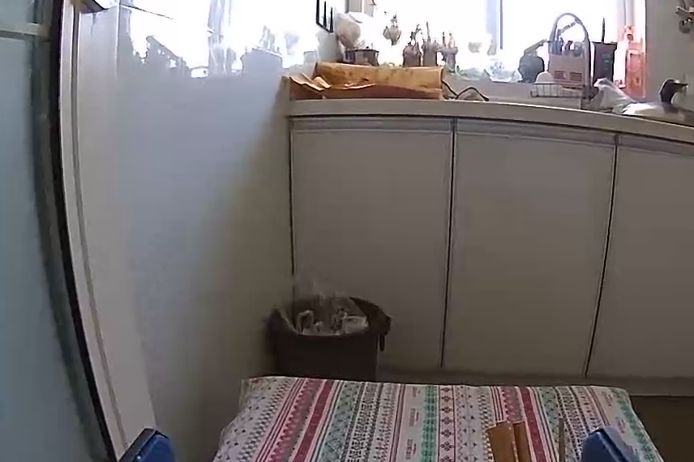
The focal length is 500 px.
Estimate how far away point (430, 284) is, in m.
1.250
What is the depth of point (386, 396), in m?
0.752
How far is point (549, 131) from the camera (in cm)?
108.9
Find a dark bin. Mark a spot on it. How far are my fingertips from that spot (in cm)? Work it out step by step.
Where the fingertips would meet: at (380, 426), depth ≈ 13.1 cm
Dark bin: at (347, 356), depth ≈ 107.0 cm
Ahead = object depth - fingertip depth = 107.0 - 13.1 = 93.9 cm
Right of the fingertips ≈ -7.3 cm
Down from the fingertips ≈ 9.3 cm
Straight-line distance = √(ahead² + right² + down²) = √(93.9² + (-7.3)² + 9.3²) = 94.6 cm
